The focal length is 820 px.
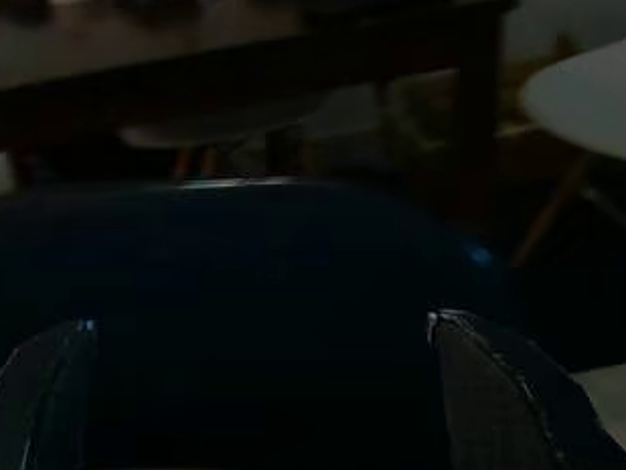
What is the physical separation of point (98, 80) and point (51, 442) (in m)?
0.777

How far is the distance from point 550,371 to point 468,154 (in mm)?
898

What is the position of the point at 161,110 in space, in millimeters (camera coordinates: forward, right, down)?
(845, -158, -129)

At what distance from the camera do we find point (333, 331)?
0.473 meters

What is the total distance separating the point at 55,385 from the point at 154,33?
859mm

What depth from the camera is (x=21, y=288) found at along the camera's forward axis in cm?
47.7

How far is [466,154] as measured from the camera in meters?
0.977

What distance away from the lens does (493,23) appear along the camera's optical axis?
91.2 cm

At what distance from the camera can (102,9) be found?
101.3cm

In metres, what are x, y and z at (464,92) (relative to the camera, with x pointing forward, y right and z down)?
(0.942, 0.163, -0.157)

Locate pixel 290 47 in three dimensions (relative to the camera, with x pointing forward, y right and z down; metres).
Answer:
(0.855, -0.025, -0.193)

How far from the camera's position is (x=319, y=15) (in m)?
0.880

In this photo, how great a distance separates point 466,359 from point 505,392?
0.035 ft

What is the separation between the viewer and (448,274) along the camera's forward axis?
0.466 meters

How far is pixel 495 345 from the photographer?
0.100 m

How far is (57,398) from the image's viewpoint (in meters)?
0.086
